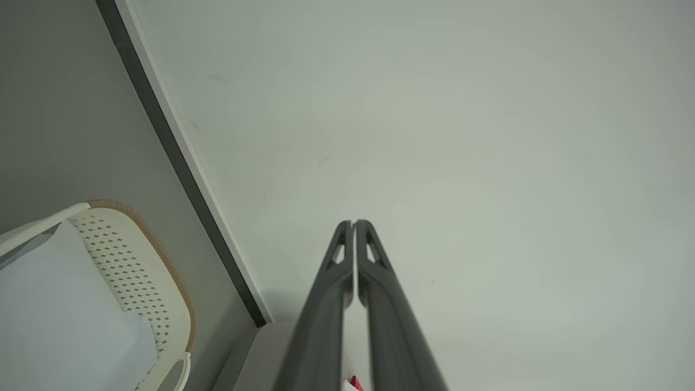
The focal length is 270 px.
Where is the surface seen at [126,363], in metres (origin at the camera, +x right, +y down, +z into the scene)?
(-0.357, 0.252, 0.409)

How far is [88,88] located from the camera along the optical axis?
45.2 cm

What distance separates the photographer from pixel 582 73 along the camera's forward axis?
18.51 inches

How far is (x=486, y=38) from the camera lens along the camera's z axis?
0.461 meters

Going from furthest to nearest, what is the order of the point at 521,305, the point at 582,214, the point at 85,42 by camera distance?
the point at 521,305, the point at 582,214, the point at 85,42

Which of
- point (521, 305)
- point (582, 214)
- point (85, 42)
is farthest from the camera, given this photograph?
point (521, 305)

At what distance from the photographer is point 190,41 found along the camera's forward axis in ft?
1.638

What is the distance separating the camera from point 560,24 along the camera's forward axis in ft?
1.438

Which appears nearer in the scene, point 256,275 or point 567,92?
point 567,92

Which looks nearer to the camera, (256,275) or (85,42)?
(85,42)

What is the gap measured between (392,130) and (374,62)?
13.6cm

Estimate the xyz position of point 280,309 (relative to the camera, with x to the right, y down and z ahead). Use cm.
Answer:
(-21.7, 33.6, 86.6)

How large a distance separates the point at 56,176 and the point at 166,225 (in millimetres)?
229

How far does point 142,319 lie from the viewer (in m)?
0.445

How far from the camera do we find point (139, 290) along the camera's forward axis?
431mm

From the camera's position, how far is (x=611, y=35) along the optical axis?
0.434 metres

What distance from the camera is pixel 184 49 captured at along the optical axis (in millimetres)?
507

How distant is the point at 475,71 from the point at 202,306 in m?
0.826

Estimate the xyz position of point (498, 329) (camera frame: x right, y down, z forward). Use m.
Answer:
(0.483, 0.389, 0.825)

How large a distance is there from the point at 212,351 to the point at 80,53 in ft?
2.360

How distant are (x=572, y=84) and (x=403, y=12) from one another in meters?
0.348

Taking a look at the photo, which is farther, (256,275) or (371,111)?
(256,275)

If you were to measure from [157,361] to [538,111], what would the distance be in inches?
32.63
